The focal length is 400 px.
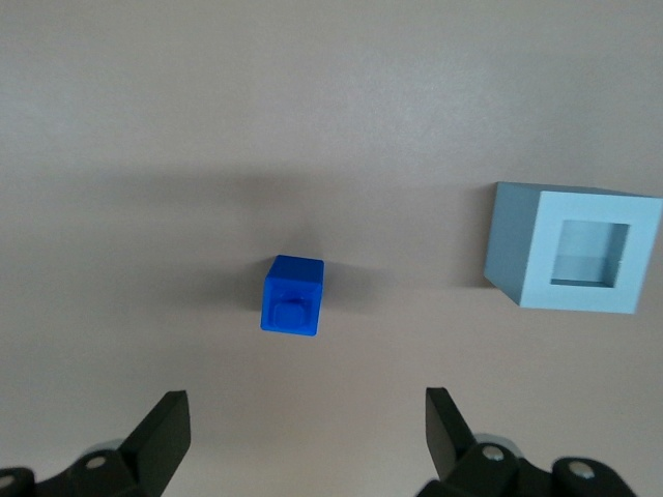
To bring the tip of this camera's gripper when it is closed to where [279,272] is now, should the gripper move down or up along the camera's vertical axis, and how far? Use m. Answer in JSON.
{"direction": "up", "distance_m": 0.034}

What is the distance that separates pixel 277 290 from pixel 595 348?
0.332m

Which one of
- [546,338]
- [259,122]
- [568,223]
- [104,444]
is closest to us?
[568,223]

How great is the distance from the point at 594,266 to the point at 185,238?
35.1 centimetres

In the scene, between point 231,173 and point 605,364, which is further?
point 605,364

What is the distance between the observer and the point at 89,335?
398mm

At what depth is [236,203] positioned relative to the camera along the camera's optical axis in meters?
0.366

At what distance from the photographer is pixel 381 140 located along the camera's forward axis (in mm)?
353

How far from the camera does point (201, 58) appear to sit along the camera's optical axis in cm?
33.5

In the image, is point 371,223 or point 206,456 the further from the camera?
point 206,456

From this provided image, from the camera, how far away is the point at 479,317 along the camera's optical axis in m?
0.396

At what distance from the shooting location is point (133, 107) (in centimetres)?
34.4

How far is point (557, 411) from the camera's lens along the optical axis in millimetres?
424

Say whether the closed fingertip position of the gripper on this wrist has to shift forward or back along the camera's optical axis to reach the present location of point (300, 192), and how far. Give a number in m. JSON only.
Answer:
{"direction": "forward", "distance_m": 0.209}

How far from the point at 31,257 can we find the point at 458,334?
42.1 centimetres

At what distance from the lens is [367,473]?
442mm

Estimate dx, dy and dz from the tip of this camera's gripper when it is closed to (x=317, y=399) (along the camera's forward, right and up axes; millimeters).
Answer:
(263, -10, -104)

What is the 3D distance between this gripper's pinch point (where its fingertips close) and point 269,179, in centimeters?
24.2

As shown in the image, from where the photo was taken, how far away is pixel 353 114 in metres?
0.348

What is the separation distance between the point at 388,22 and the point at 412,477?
46.2cm

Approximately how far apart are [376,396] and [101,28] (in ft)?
1.387

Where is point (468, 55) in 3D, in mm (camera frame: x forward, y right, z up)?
(337, 113, 165)

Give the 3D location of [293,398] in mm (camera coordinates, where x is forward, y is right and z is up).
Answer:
(417, -44, -156)

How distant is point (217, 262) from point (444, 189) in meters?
0.224

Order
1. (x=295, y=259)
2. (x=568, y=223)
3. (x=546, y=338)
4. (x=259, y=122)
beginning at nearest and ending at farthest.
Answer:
(x=568, y=223)
(x=259, y=122)
(x=295, y=259)
(x=546, y=338)

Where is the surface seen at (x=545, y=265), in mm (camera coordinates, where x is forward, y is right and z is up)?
(300, 158, -12)

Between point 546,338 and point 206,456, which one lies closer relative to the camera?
point 546,338
